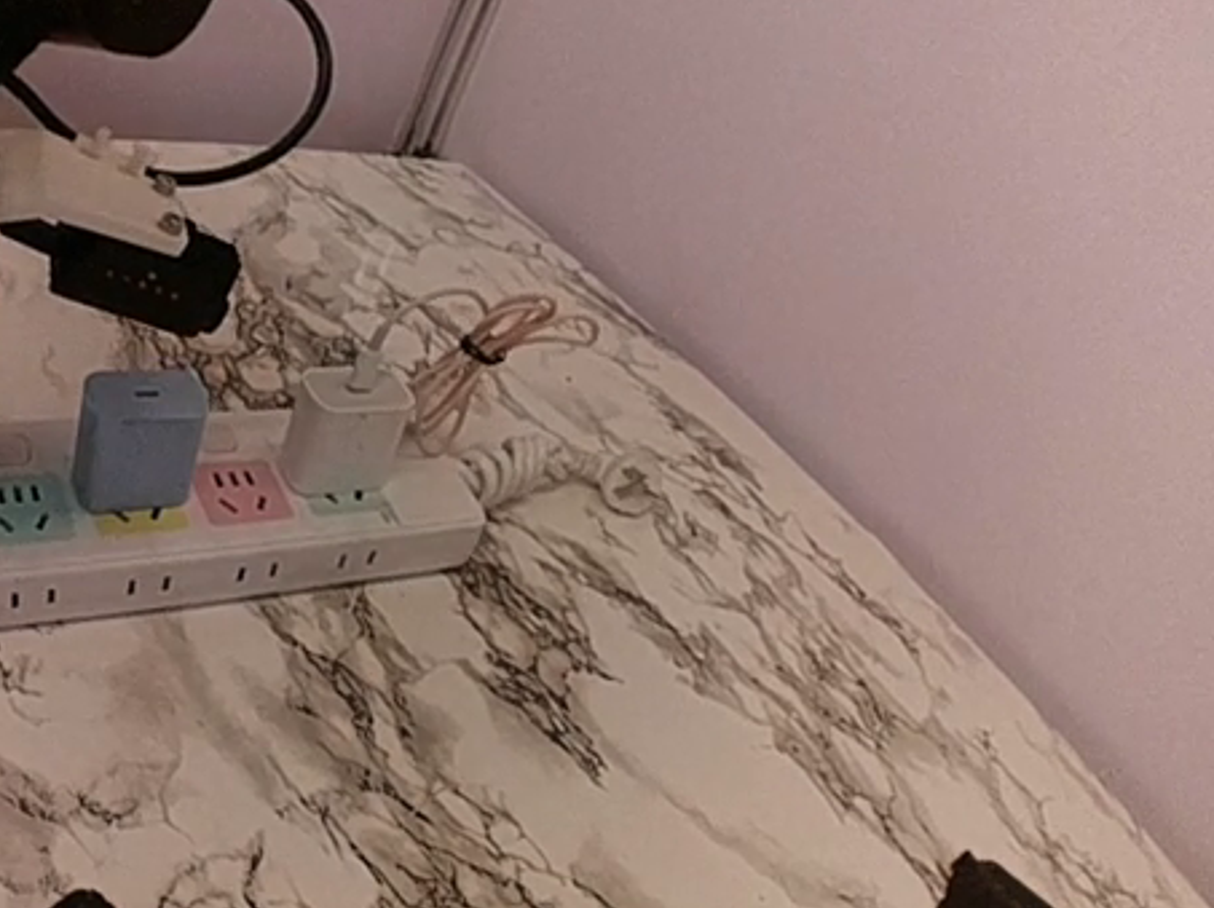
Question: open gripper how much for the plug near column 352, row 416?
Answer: 43 millimetres

